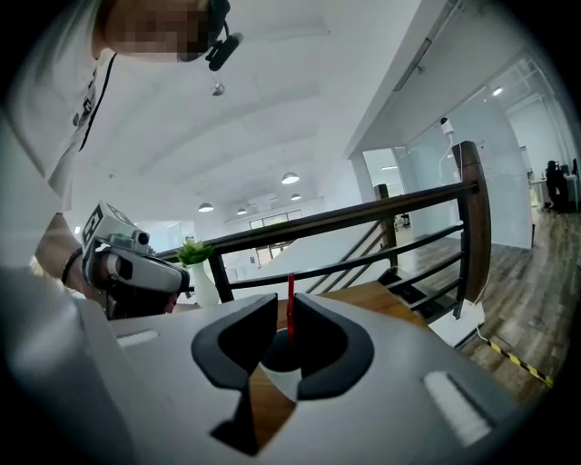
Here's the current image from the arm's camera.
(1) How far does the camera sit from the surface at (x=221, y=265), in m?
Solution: 0.624 m.
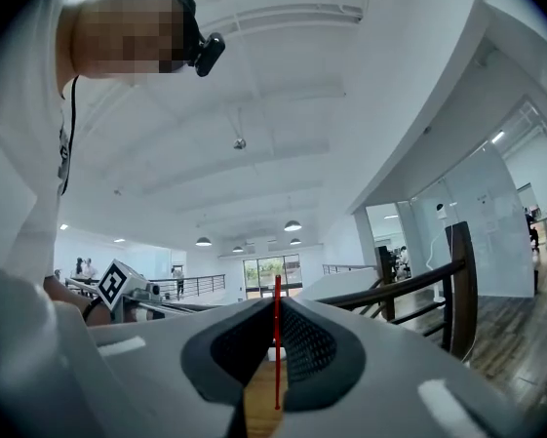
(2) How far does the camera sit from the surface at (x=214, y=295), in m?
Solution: 6.134 m.
